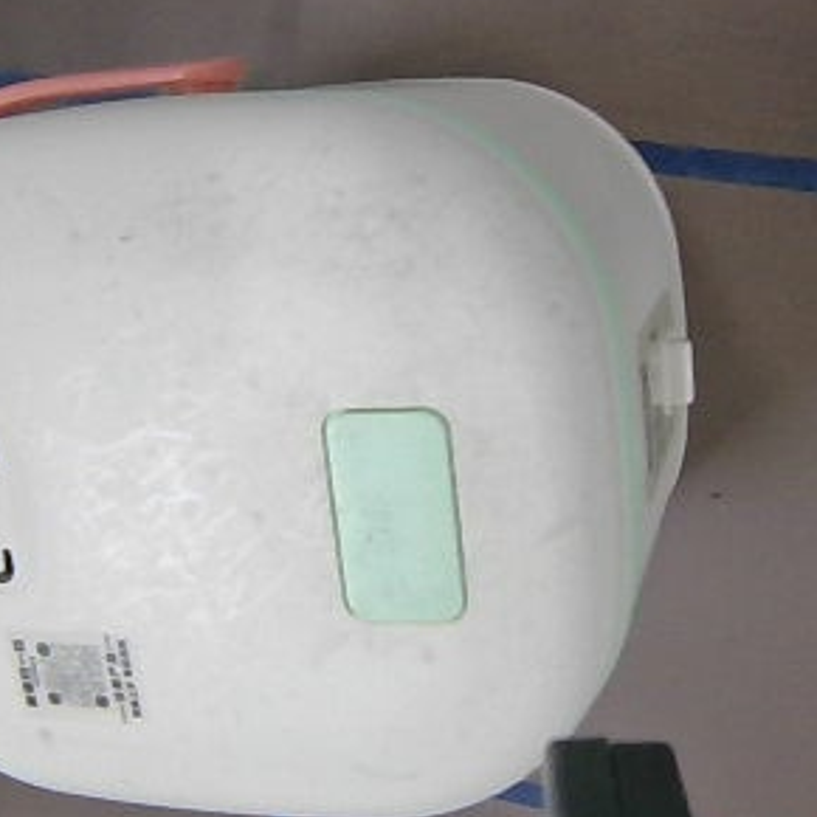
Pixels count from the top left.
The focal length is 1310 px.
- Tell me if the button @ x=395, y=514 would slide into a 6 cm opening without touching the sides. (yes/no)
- yes
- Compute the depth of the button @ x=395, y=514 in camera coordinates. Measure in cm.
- 26.1 cm
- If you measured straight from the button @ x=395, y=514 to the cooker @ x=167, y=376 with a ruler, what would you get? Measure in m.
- 0.054 m
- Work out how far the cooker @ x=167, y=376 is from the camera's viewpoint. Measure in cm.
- 26.5 cm
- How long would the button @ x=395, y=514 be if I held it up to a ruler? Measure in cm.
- 4.5 cm
